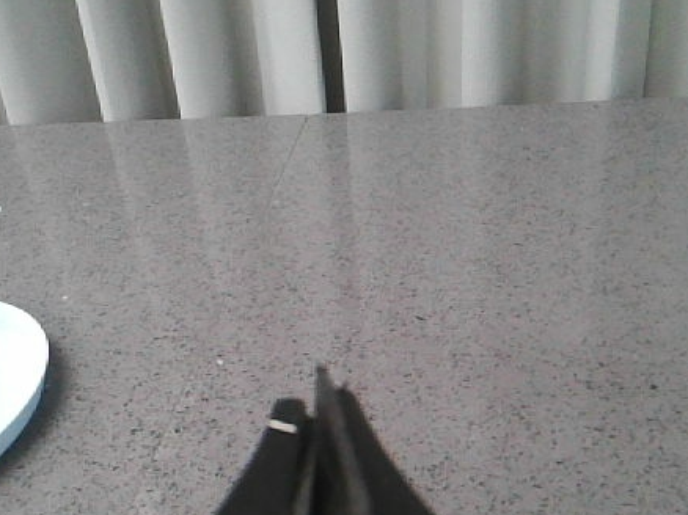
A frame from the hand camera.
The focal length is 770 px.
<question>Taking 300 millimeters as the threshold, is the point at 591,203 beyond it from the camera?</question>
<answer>yes</answer>
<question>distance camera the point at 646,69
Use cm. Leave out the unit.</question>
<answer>75.1</answer>
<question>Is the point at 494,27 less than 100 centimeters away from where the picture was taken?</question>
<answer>yes</answer>
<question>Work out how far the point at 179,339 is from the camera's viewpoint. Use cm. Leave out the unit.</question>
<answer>45.4</answer>
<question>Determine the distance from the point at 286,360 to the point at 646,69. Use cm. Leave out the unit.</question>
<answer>50.9</answer>
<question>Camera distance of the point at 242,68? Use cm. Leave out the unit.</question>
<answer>80.8</answer>
